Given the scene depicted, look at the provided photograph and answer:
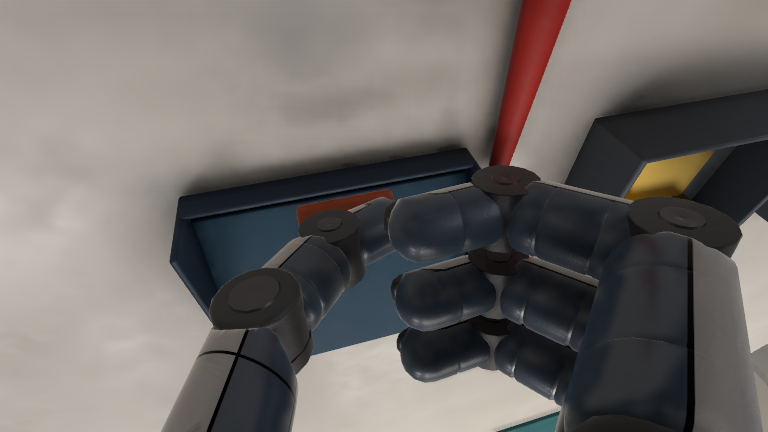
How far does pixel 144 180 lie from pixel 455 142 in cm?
14.9

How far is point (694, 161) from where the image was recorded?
25.7cm

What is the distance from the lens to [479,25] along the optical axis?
155mm

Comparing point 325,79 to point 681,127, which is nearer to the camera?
point 325,79

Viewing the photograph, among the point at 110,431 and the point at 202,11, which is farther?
the point at 110,431

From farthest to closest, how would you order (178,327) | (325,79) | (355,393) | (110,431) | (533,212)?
(355,393) → (110,431) → (178,327) → (325,79) → (533,212)

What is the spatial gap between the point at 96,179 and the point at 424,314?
0.15 meters

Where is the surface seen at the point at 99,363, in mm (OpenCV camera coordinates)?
(-192, 100, 253)

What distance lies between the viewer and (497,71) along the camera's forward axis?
17.3 cm

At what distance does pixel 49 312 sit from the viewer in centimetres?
20.6

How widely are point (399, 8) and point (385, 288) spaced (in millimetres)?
144

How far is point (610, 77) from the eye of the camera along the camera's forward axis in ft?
0.64

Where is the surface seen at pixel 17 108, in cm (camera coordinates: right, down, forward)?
(-12.9, -3.8, 13.1)

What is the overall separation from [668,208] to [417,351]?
0.228 feet

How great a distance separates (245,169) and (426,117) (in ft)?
0.29

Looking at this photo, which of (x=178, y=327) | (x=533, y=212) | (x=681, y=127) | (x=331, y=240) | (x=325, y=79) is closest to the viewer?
(x=533, y=212)

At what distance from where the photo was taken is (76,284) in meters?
0.20

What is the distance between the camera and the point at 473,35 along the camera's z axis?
0.516 feet

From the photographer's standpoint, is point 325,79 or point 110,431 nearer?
point 325,79

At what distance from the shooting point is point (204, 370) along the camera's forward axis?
0.240 ft

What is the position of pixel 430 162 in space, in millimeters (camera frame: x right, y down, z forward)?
(24, -27, 191)

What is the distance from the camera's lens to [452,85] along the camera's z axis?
0.564ft

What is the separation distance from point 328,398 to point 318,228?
1.186ft
